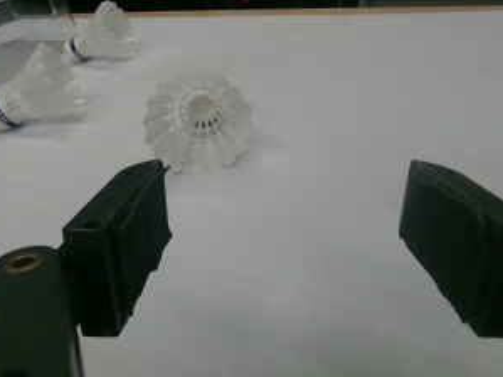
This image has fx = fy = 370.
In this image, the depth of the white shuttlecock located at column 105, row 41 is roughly 39.4cm.
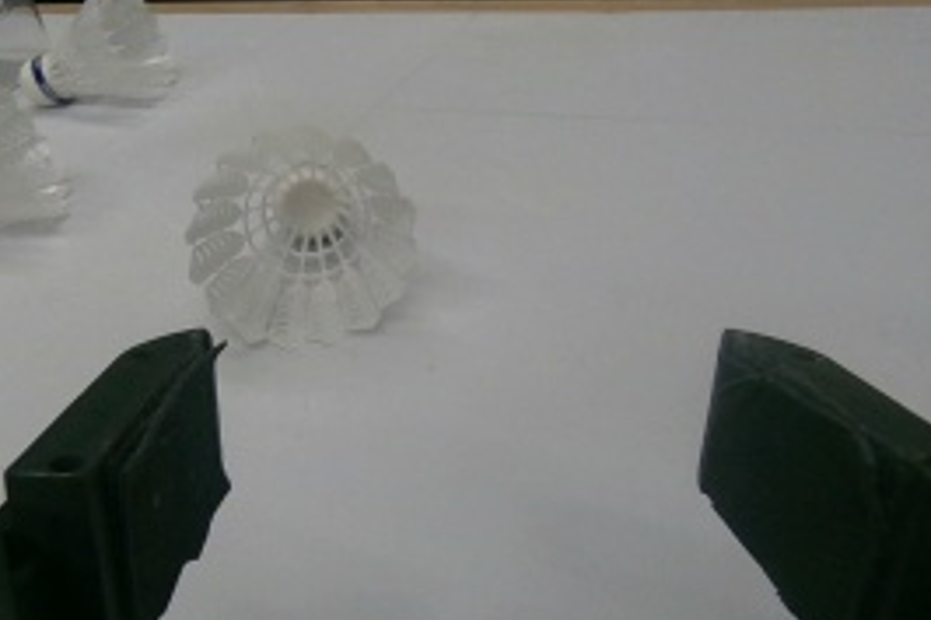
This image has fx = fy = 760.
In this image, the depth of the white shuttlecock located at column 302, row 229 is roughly 22.1cm.
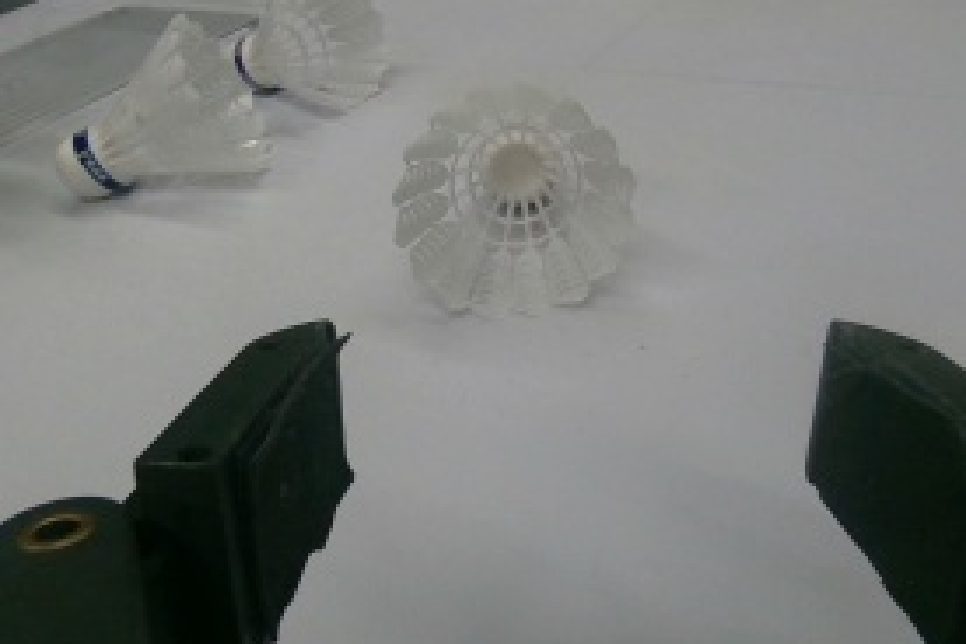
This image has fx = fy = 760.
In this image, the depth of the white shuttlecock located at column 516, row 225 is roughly 21.8cm.
